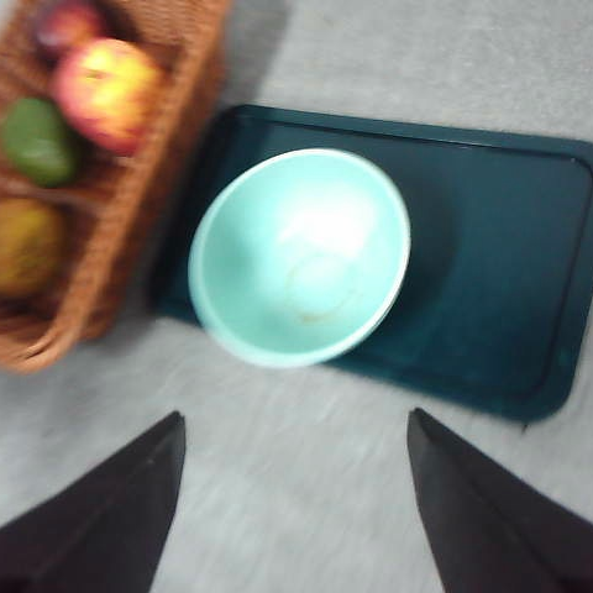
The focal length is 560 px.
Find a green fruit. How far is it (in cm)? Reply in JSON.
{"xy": [40, 141], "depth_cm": 38.0}
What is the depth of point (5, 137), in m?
0.39
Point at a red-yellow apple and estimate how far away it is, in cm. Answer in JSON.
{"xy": [105, 90], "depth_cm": 35.4}
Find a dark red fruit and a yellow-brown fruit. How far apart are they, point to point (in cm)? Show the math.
Dark red fruit: at (68, 24), depth: about 40.0 cm
Yellow-brown fruit: at (19, 247), depth: about 36.7 cm
Difference in the image plane: about 16.4 cm
Depth difference = 40.0 - 36.7 = 3.3 cm
Straight-line distance = sqrt(difference in the image plane^2 + depth difference^2) = sqrt(16.4^2 + 3.3^2) = 16.7 cm
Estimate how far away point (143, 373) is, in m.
0.37
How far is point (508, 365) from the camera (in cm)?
29.7
